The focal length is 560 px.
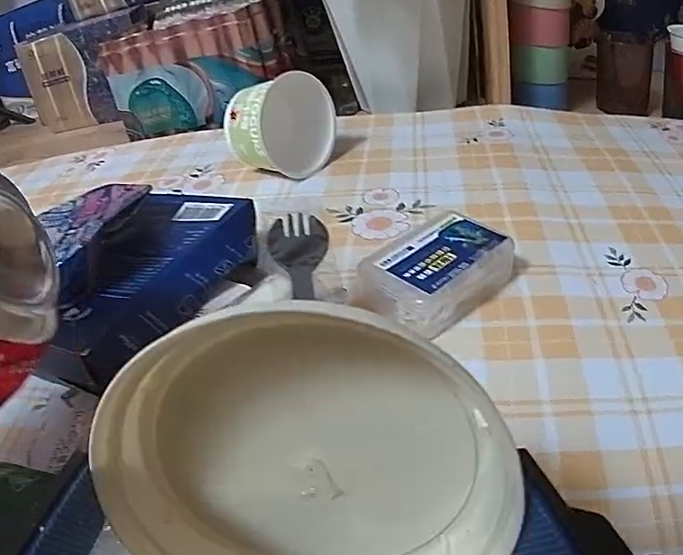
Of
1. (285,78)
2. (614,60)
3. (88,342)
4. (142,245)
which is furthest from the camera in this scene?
(614,60)

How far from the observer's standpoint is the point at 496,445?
0.10 meters

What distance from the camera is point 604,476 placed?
201 millimetres

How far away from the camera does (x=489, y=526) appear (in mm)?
106

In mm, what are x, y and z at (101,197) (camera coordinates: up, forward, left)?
(53, 330, 152)

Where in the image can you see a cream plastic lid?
(307, 463)

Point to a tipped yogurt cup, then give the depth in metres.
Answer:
(288, 121), 0.423 metres

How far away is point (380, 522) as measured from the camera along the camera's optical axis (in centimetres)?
11.7

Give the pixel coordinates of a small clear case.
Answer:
(436,269)

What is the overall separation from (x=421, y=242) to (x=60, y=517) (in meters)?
0.25

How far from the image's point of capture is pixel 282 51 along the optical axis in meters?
0.61

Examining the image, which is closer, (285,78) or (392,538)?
(392,538)

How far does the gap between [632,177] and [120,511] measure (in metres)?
0.43

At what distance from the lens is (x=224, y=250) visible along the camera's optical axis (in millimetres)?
301

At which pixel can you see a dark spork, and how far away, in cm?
(298, 254), 25.4 cm

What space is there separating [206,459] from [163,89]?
55.3 centimetres

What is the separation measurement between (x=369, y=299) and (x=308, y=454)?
7.53 inches

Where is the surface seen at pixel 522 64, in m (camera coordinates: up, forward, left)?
(0.226, 0.537, -0.193)

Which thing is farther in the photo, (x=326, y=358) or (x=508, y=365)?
(x=508, y=365)

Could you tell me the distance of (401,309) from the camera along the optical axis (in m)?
0.28

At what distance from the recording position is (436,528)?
4.56 inches
